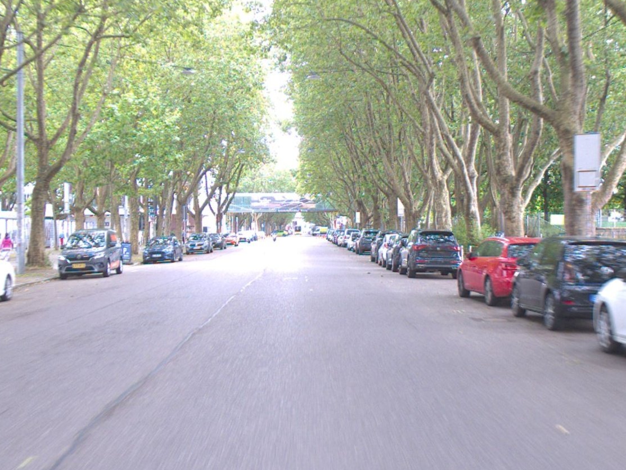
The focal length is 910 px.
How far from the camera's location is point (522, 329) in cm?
1448

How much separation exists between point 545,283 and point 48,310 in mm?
10585

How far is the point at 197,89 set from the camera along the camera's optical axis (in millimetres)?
56001

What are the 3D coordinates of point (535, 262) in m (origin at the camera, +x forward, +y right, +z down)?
(16.33, 4.01, 0.47)

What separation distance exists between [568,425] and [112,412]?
3.80 meters

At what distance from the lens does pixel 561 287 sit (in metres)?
14.5

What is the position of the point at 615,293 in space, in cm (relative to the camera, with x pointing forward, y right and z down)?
(1175, 393, 73)

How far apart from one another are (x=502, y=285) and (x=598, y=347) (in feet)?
21.8

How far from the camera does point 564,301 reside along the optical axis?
14.2m

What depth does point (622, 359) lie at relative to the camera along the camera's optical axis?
36.6 ft

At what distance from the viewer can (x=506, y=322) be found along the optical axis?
50.9 feet

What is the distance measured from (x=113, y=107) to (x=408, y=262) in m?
23.5

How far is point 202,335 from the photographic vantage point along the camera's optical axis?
13732mm

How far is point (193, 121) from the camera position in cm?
6168

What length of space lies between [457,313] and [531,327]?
2.66 meters

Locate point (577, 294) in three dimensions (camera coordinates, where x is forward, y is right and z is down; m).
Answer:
(14.28, 4.17, 0.90)

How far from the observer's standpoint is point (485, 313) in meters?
17.3

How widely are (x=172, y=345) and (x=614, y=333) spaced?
5.92 metres
